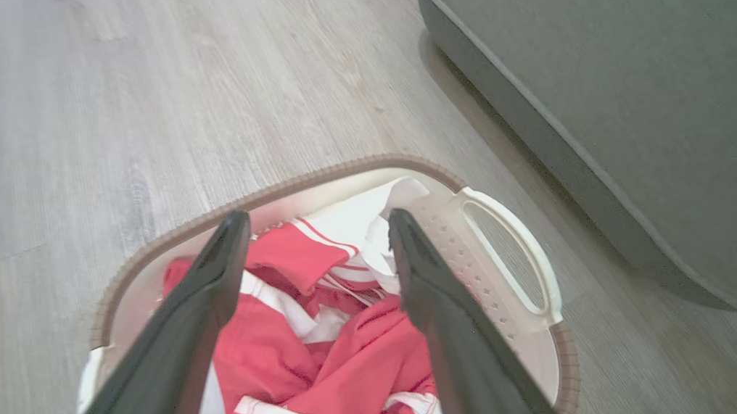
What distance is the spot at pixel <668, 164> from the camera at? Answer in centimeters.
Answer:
Close to 32.5 cm.
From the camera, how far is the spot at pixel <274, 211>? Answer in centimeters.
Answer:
Its depth is about 28.8 cm.
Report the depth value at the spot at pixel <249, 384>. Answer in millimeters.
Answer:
I'd say 267 mm.
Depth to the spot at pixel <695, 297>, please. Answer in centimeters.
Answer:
Somewhere near 38.0 cm.
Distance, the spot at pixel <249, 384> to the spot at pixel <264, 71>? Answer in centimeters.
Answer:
approx 42.7 cm
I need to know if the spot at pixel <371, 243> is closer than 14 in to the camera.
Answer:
yes
